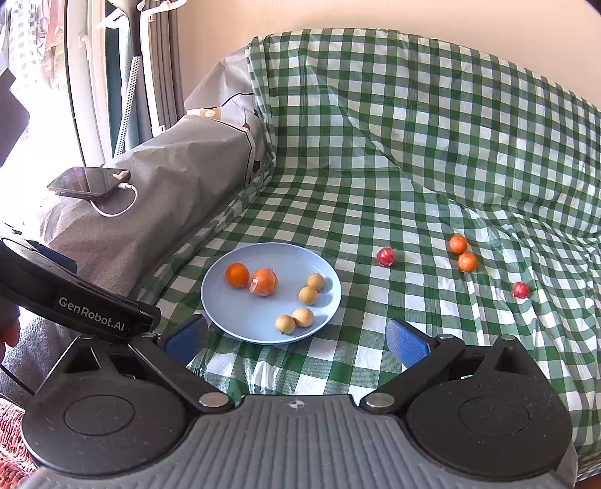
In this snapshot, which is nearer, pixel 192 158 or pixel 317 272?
pixel 317 272

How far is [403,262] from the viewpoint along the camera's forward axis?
474 mm

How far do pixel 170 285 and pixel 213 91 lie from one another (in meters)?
0.626

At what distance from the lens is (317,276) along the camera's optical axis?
408mm

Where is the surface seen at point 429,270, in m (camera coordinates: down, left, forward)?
(0.032, -0.232, 0.458)

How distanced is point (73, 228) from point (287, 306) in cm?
31.8

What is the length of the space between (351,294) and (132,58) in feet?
2.914

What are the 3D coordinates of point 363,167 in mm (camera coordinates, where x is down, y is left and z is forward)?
(-207, -159, 653)

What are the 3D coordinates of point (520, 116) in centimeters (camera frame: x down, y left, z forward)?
(-36.2, -59.3, 50.9)

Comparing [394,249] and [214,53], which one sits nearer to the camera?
[394,249]

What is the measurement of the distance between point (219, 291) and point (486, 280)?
46.2cm

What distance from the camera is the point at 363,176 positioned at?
0.657 metres

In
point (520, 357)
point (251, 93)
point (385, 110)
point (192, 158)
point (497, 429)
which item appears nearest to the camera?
point (497, 429)

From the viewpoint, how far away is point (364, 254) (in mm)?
494

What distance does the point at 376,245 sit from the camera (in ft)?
1.690

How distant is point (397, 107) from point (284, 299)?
1.817ft

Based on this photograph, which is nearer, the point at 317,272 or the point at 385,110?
the point at 317,272

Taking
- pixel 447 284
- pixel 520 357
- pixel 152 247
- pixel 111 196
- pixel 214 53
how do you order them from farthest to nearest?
pixel 214 53, pixel 447 284, pixel 152 247, pixel 111 196, pixel 520 357

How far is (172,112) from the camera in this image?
36.32 inches

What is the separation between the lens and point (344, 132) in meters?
0.667

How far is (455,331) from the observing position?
0.350m

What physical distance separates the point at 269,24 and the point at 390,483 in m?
1.057

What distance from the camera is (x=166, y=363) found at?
0.070 meters
